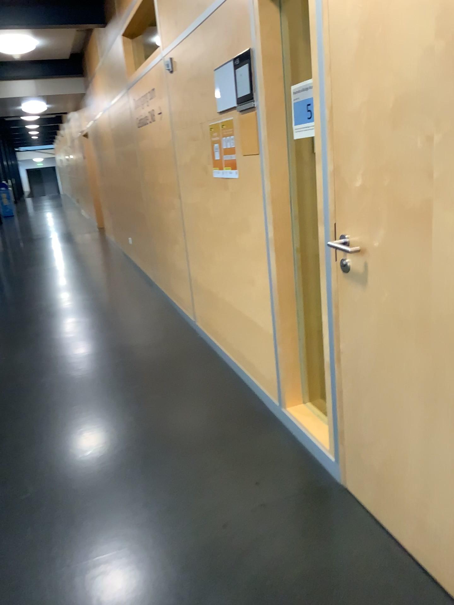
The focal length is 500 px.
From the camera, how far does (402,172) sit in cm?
139

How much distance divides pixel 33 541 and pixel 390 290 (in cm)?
163

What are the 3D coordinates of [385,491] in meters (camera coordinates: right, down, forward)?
(0.56, 0.69, 1.77)

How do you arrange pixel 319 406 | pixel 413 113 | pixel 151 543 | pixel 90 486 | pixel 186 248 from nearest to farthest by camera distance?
1. pixel 413 113
2. pixel 151 543
3. pixel 90 486
4. pixel 319 406
5. pixel 186 248

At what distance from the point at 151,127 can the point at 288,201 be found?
2.46 metres

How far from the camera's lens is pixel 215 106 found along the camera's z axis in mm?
2639

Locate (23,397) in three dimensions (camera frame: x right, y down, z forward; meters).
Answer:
(-1.28, 0.64, 3.19)

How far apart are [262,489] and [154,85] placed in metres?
3.31

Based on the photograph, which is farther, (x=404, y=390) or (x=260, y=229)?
(x=260, y=229)

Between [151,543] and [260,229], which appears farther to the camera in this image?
[260,229]

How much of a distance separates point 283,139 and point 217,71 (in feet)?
2.13

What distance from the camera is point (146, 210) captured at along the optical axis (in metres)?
4.95

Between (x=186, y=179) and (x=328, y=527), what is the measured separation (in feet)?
8.01

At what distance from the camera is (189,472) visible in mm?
2275

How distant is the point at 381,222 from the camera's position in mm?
1521

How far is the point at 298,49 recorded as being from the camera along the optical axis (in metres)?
1.99

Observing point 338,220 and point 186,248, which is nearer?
point 338,220

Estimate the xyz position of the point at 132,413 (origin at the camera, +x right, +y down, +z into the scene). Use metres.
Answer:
(-0.53, 0.67, 2.85)

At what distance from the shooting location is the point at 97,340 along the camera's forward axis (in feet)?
13.3

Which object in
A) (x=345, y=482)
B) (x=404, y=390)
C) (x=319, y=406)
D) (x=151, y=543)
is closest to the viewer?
(x=404, y=390)

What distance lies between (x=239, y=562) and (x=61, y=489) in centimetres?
92

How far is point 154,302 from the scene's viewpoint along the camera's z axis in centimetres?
491

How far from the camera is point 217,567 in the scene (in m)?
1.73
